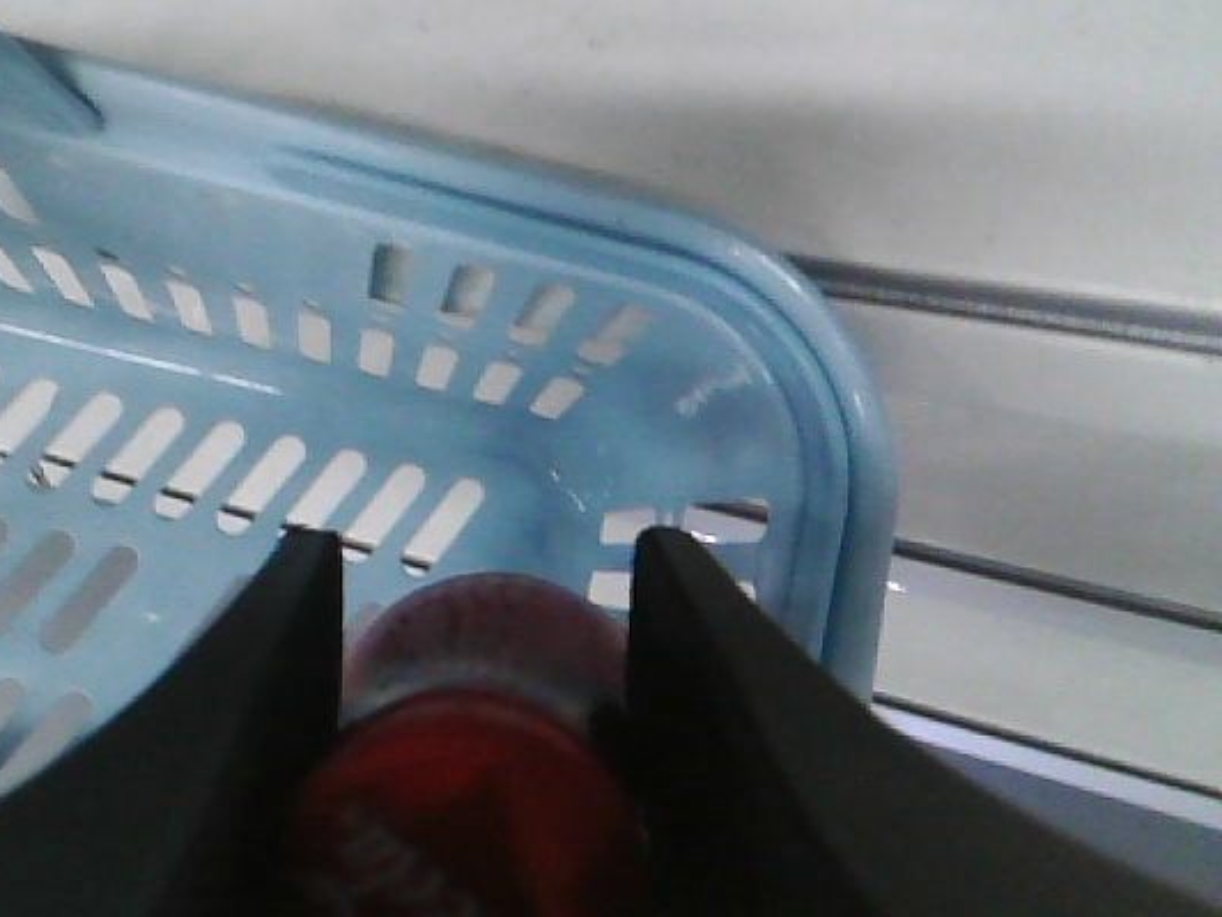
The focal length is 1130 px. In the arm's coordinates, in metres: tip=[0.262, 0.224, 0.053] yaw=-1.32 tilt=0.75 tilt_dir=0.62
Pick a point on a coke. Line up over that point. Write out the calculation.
Coke: at (474, 766)
Where the gripper would land: (485, 608)
Gap right in the picture ≈ 0.007 m
Gap up in the picture ≈ -0.014 m
Picture right, in the arm's axes = (cos(yaw), sin(yaw)) = (cos(-1.32), sin(-1.32)) = (0.248, -0.969)
Picture up, in the arm's axes = (-sin(yaw), cos(yaw)) = (0.969, 0.248)
Move = gap right × picture right + gap up × picture up = 0.007 × (0.248, -0.969) + (-0.014) × (0.969, 0.248) = (-0.012, -0.010) m
Target = tip + move = (0.262, 0.224) + (-0.012, -0.010) = (0.250, 0.214) m
Distance to move = √((-0.012)² + (-0.010)²) = 0.016 m
Lined up to begin with (within 0.02 m)? 0.016 < 0.02, so yes
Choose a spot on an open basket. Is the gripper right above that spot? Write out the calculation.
Open basket: at (763, 355)
Where the gripper would land: (485, 608)
Gap right in the picture ≈ 0.028 m
Gap up in the picture ≈ 0.040 m
Picture right, in the arm's axes = (cos(yaw), sin(yaw)) = (cos(-1.32), sin(-1.32)) = (0.248, -0.969)
Picture up, in the arm's axes = (-sin(yaw), cos(yaw)) = (0.969, 0.248)
Move = gap right × picture right + gap up × picture up = 0.028 × (0.248, -0.969) + 0.040 × (0.969, 0.248) = (0.046, -0.017) m
Target = tip + move = (0.262, 0.224) + (0.046, -0.017) = (0.308, 0.207) m
Distance to move = √(0.046² + (-0.017)²) = 0.049 m
Lined up (within 0.02 m)? 0.049 ≥ 0.02, so no
